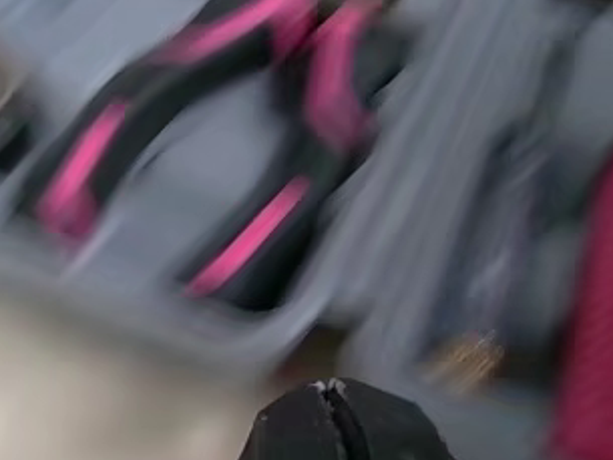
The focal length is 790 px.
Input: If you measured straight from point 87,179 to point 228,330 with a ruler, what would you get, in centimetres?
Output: As the crow flies, point 87,179 to point 228,330 is 3.7 cm.
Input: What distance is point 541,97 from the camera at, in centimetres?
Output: The z-distance from the camera to point 541,97 is 19.2 cm.
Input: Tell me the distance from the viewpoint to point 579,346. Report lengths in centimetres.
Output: From the viewpoint of this photo, point 579,346 is 13.7 cm away.
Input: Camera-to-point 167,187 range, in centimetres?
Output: Point 167,187 sits 14.9 cm from the camera.
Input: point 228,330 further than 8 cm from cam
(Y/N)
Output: Y.
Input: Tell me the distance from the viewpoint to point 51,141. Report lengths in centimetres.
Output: The image puts point 51,141 at a depth of 14.9 cm.
